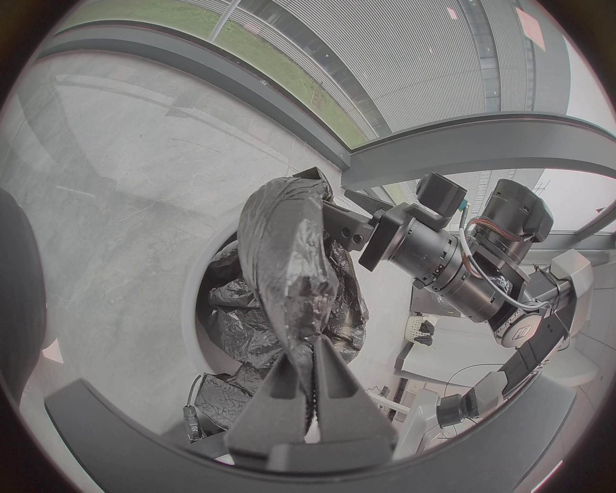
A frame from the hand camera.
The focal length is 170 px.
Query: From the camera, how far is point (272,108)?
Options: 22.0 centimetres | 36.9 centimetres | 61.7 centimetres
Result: 36.9 centimetres
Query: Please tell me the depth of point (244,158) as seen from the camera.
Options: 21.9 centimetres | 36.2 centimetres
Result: 36.2 centimetres
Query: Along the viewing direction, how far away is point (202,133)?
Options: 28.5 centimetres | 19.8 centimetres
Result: 28.5 centimetres
